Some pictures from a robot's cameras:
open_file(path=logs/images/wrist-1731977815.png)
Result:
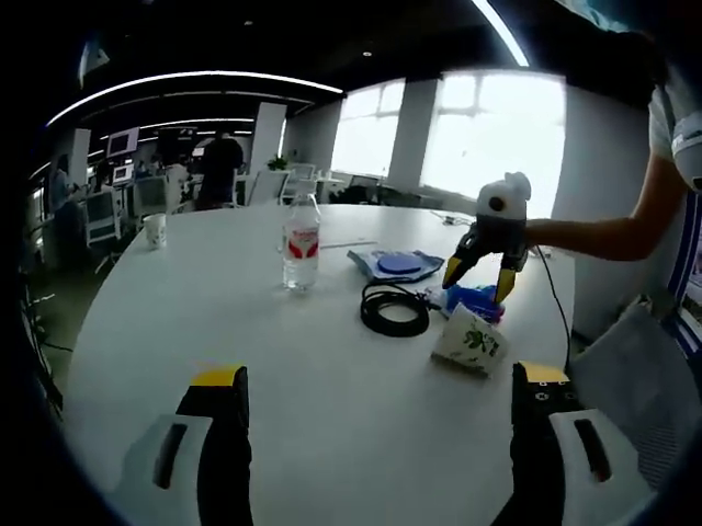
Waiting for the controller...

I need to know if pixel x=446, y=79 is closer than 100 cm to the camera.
No.
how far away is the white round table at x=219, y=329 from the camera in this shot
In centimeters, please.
24
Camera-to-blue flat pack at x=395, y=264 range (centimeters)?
51
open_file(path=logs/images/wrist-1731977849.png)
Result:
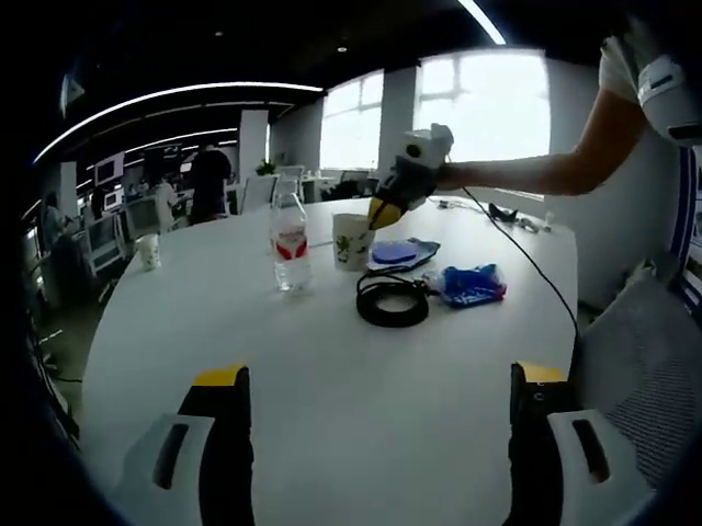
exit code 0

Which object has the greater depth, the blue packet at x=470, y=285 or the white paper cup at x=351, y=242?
blue packet
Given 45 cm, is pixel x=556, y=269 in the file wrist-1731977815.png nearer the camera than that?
No.
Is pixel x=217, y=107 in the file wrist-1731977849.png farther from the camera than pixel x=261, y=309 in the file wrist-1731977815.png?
Yes.
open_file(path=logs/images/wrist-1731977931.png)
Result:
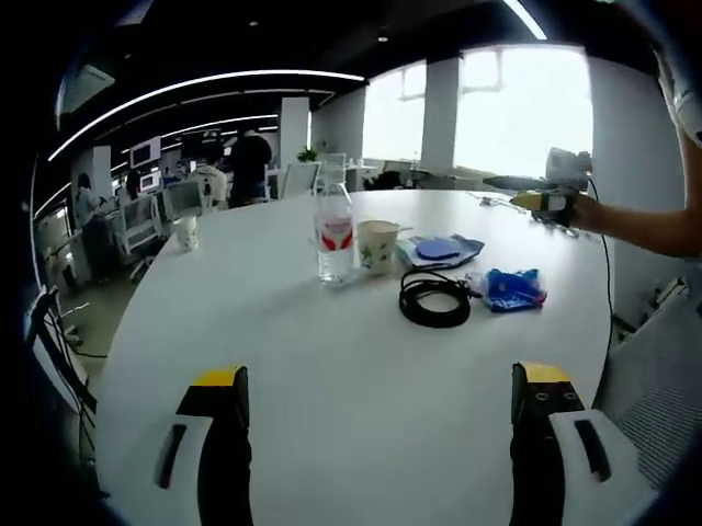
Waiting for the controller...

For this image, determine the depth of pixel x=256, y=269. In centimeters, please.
41
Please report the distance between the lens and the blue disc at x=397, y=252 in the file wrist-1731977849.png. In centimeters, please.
51
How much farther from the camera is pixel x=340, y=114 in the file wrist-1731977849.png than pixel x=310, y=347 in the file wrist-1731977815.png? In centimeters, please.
338
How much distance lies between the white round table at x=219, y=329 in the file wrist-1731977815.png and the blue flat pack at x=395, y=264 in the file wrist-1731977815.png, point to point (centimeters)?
37
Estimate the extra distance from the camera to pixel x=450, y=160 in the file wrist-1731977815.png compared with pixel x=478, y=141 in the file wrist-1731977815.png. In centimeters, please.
35
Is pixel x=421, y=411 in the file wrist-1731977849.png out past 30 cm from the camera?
No.
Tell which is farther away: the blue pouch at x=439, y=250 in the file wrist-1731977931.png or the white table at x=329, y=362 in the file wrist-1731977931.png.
blue pouch
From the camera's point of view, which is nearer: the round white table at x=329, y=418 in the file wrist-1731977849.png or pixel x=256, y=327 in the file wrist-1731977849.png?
round white table at x=329, y=418 in the file wrist-1731977849.png
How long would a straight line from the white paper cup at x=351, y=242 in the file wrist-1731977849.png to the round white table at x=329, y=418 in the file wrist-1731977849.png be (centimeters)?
23
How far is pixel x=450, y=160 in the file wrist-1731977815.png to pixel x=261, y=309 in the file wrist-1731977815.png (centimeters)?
292
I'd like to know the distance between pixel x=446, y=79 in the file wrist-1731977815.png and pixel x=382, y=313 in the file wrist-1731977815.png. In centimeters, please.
350
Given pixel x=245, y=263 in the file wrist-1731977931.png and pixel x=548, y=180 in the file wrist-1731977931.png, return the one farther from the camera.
pixel x=245, y=263 in the file wrist-1731977931.png
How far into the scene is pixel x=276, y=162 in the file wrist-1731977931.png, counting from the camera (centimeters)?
498
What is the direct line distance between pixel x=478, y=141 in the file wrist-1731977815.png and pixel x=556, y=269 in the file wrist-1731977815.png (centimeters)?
208
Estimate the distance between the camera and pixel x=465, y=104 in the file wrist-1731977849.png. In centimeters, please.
207
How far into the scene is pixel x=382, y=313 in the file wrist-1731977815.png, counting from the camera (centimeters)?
35
